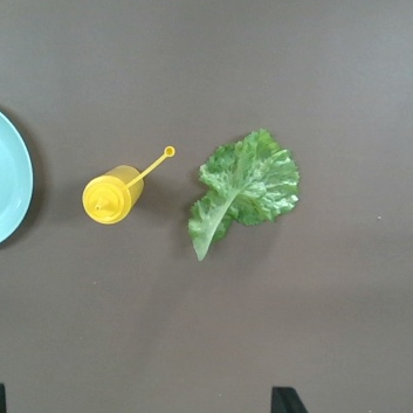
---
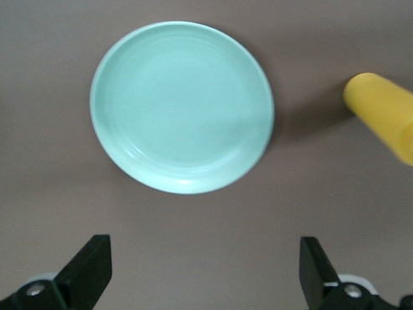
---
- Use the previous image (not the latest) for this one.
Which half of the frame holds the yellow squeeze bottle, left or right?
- Left
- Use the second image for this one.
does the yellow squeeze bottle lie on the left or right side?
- Right
